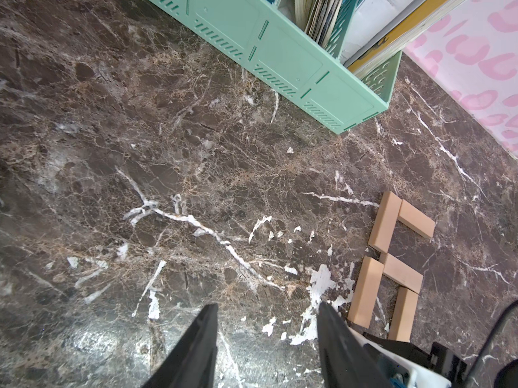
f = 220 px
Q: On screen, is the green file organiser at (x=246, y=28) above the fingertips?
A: yes
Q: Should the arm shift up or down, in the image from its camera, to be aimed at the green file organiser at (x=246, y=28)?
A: up
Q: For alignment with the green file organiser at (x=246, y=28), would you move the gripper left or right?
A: left
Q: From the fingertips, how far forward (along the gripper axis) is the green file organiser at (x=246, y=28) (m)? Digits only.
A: 0.220
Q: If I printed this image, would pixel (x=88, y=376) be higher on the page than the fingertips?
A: no
